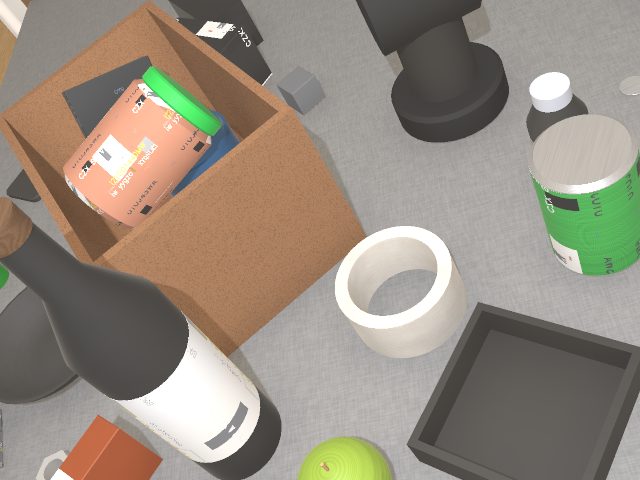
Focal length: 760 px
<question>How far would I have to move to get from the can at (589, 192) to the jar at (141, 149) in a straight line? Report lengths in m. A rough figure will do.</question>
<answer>0.36 m</answer>
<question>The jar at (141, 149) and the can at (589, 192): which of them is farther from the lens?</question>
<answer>the jar</answer>
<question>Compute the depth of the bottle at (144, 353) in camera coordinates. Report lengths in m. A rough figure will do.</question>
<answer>0.48 m</answer>
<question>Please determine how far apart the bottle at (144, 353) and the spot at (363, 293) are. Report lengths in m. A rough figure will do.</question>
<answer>0.23 m</answer>
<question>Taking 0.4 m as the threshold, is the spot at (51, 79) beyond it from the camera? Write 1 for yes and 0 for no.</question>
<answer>1</answer>
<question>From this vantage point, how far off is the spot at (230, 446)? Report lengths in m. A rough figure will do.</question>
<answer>0.57 m</answer>
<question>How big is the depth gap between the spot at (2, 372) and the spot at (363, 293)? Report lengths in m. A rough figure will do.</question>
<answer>0.12 m</answer>
